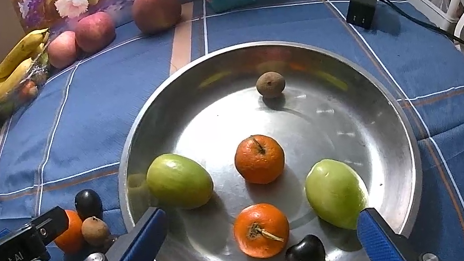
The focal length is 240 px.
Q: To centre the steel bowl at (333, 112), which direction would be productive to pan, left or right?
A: Right
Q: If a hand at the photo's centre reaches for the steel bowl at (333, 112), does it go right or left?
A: Right
